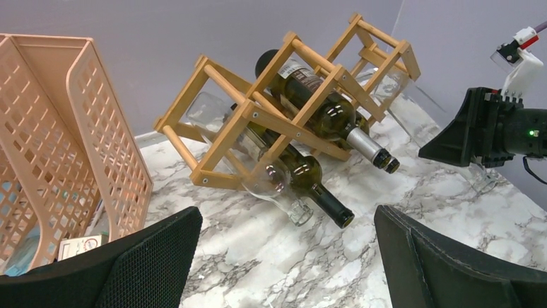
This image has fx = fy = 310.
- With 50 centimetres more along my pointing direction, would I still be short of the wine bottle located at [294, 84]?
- no
